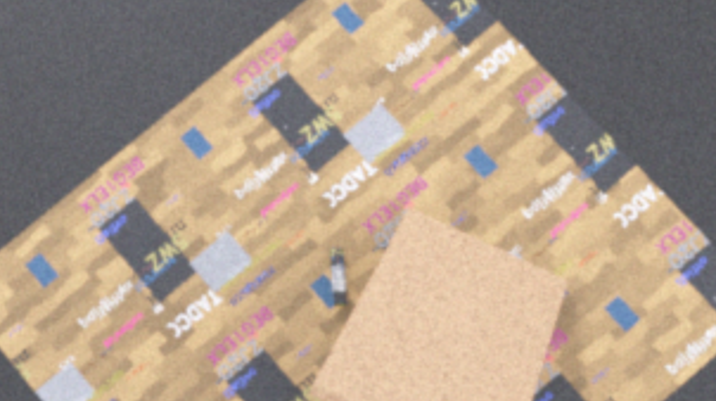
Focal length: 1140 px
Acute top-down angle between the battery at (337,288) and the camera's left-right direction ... 85 deg
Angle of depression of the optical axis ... 75 deg
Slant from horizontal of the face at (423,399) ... 41 deg
